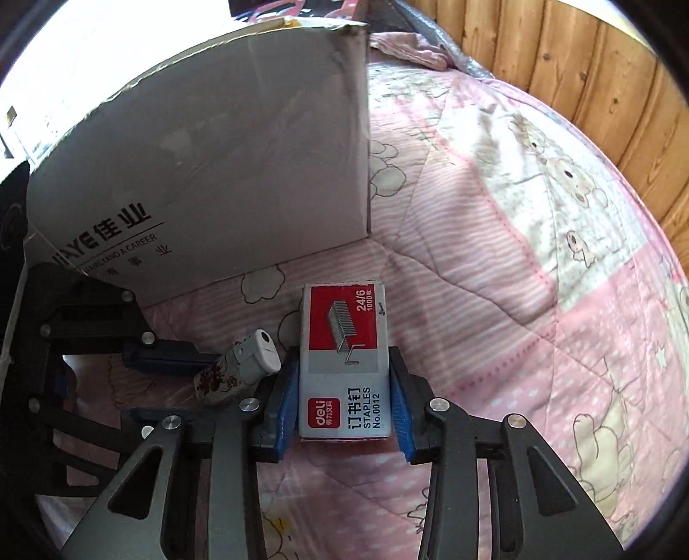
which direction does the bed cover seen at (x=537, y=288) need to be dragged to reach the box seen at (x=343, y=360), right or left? left
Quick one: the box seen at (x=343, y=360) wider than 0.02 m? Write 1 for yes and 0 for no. 1
